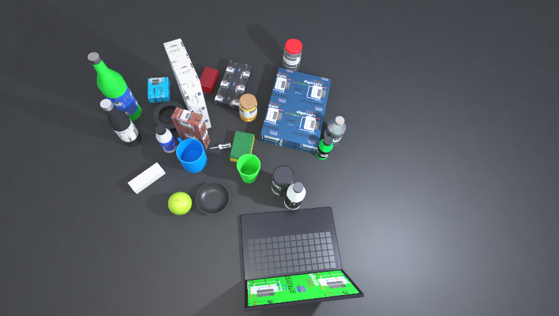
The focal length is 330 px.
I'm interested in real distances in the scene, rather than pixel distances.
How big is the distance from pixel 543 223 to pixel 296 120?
920mm

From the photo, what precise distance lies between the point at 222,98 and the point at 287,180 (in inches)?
16.31

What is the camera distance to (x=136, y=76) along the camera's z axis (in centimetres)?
125.4

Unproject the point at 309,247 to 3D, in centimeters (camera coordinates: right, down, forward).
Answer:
(9.4, 28.1, 104.3)

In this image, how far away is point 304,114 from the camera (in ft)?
3.857

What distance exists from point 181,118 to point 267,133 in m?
0.291

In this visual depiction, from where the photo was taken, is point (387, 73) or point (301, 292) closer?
point (301, 292)

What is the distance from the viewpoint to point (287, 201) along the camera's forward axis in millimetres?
1051

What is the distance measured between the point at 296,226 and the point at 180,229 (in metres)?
0.370

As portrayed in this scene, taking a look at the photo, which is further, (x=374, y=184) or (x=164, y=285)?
(x=374, y=184)

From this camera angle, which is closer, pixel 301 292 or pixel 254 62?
pixel 301 292

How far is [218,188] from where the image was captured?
1.097 meters

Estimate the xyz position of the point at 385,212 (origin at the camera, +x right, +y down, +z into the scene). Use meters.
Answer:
(0.358, 0.185, 1.116)

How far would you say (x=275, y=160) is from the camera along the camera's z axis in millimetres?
1161

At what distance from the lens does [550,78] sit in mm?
1393

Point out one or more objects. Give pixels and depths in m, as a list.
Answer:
- bowl [212,198]: 1.089 m
- block [146,178]: 1.074 m
- bottle [115,88]: 1.010 m
- laptop [293,259]: 1.025 m

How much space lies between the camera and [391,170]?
117.8cm

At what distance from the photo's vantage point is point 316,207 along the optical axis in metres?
1.107
